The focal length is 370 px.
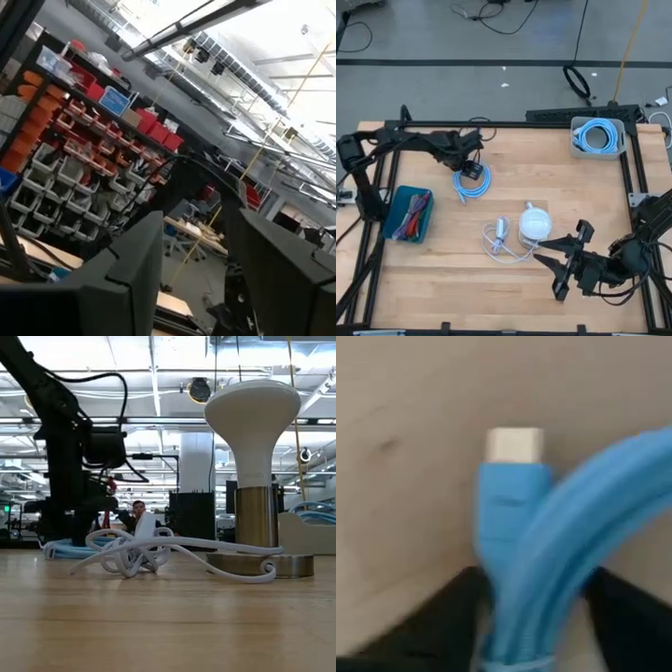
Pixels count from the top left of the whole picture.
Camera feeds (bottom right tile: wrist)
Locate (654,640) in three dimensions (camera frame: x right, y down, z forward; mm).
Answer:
(28, 25, 66)

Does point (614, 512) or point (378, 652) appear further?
point (614, 512)

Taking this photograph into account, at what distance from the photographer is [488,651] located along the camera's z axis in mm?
91

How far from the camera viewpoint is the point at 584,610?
3.83 inches

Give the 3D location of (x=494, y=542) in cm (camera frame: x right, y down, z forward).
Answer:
(-0.2, 1.0, 9.3)

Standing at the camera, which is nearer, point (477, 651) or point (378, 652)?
point (378, 652)

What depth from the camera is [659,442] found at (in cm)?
8.7

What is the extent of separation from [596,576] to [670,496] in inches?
1.08

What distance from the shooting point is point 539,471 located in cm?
9.2

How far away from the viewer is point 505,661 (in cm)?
9.1

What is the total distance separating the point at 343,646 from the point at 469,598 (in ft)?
0.143

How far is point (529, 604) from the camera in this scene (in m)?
0.089

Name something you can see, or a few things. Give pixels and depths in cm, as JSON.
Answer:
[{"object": "blue coil", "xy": [643, 502], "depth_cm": 9.2}]

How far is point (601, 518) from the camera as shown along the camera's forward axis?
0.091 metres

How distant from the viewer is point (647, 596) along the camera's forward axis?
0.083 m

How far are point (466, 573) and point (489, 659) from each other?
0.074ft

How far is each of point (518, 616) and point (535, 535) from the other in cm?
2.0
